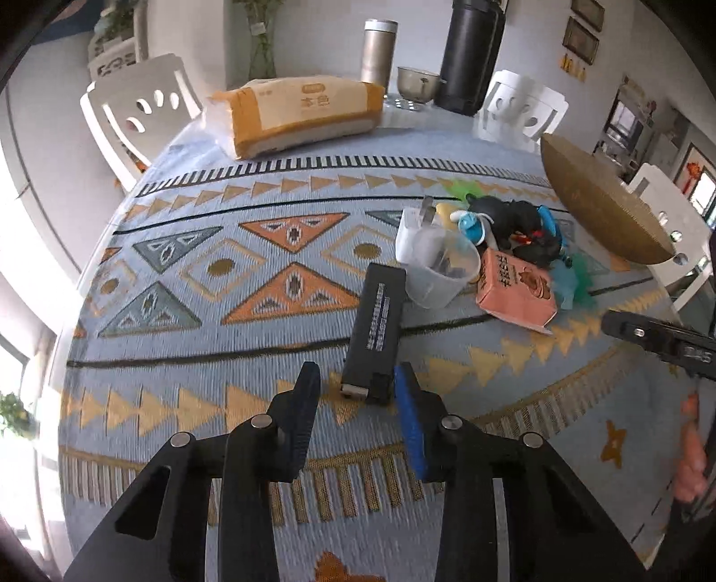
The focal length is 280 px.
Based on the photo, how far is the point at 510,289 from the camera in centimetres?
15.2

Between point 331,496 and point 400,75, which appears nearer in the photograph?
point 331,496

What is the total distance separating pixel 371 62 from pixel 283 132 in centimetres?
38.1

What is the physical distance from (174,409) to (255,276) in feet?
0.305

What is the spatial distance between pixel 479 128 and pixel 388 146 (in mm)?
299

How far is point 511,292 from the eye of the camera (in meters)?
0.150

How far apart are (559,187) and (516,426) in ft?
0.948

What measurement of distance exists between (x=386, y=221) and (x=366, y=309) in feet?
0.312

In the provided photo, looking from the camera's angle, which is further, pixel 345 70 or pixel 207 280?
pixel 345 70

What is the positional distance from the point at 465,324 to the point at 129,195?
346 mm

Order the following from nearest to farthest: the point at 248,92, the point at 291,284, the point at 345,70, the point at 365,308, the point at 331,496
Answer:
1. the point at 331,496
2. the point at 365,308
3. the point at 291,284
4. the point at 248,92
5. the point at 345,70

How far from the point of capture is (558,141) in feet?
0.971

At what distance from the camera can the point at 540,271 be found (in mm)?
165

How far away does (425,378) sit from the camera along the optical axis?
0.135 metres

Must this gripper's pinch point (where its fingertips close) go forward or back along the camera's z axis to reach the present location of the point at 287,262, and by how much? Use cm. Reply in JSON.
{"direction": "forward", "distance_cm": 4.2}

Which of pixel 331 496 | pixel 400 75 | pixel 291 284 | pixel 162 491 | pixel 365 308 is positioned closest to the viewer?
pixel 162 491

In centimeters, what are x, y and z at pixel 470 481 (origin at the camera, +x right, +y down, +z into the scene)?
(2.8, 4.4, 5.1)

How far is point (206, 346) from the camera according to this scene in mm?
132

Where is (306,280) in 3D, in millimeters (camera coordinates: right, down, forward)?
(-29, -12, 165)

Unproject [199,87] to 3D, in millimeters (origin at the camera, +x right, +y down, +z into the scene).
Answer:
(-440, -600, 508)

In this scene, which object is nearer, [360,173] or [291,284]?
[291,284]

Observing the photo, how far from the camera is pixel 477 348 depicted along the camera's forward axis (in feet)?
0.486

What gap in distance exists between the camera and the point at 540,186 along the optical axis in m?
0.308

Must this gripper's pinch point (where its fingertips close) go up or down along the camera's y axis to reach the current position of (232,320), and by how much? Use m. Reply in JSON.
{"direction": "up", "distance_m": 0.023}

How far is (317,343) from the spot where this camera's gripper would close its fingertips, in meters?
0.025

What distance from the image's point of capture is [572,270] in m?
0.165

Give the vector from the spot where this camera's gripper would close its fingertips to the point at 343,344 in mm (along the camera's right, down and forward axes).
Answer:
(-6, -11, 12)
